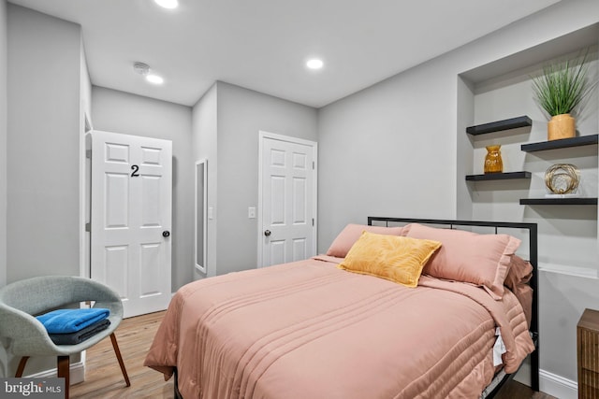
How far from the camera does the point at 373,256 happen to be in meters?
2.15

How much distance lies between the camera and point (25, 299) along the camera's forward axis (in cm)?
183

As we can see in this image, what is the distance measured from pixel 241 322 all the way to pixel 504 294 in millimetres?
1629

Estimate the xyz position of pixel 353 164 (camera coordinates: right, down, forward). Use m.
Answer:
(0.65, -0.42, 3.48)

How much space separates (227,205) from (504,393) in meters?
2.79

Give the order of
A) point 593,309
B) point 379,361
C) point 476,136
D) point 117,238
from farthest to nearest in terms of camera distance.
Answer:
point 117,238
point 476,136
point 593,309
point 379,361

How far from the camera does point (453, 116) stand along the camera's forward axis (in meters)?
2.52

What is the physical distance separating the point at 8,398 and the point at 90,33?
2.50 meters

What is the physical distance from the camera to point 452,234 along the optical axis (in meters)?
2.11

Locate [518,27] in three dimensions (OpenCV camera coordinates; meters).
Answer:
(1.61, -1.27, 2.13)

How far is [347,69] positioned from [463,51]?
1009mm

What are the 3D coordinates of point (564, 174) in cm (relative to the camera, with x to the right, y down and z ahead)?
(188, -18, 205)

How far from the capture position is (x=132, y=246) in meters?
3.30

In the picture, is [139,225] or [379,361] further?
[139,225]

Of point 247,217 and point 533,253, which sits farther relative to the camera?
point 247,217

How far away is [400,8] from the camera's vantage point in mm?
1995

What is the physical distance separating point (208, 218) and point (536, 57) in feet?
10.9

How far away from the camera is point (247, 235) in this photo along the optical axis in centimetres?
329

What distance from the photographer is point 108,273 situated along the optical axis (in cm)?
316

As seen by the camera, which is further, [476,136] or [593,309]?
[476,136]

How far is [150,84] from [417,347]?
3.53m

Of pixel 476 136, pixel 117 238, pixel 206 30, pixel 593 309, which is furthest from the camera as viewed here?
pixel 117 238

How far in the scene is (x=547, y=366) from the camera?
202 centimetres
